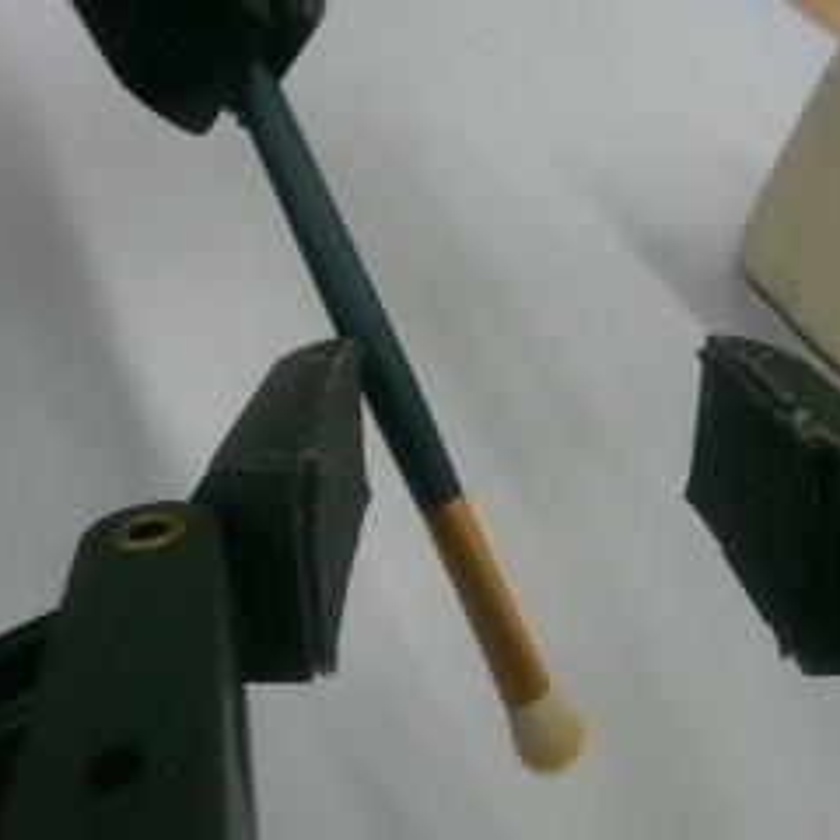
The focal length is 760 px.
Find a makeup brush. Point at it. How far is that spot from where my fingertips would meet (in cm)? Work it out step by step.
Where the fingertips would meet: at (538, 464), depth ≈ 11.2 cm
Makeup brush: at (537, 708), depth ≈ 11.9 cm
Forward = object depth − fingertip depth = 11.9 − 11.2 = 0.7 cm
Right of the fingertips ≈ 0.0 cm
Down from the fingertips ≈ 3.9 cm
Straight-line distance = √(forward² + right² + down²) = √(0.7² + 0.0² + 3.9²) = 4.0 cm
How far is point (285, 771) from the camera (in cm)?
16.3
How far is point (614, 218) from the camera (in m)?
0.29
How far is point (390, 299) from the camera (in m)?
0.25
